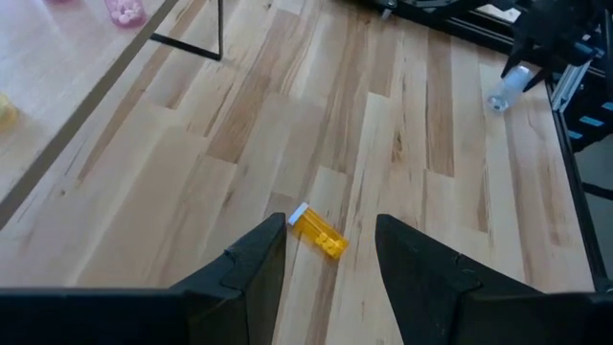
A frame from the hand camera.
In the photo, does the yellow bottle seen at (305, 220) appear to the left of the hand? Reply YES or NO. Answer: YES
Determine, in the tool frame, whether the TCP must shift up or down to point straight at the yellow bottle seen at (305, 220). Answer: down
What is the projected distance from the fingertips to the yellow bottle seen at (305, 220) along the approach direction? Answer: 7.2 in
